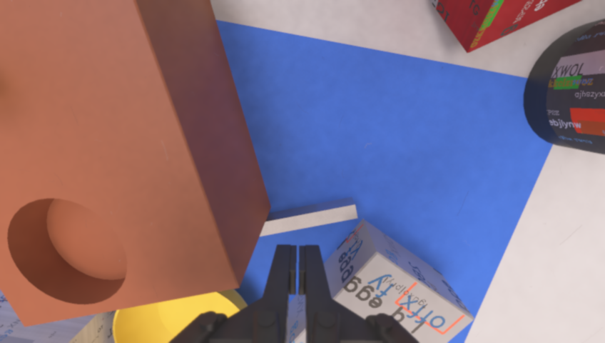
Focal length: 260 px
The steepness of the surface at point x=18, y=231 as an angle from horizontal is 90°.
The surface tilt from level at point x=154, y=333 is 41°.
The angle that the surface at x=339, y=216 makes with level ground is 0°.
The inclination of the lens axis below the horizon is 74°.
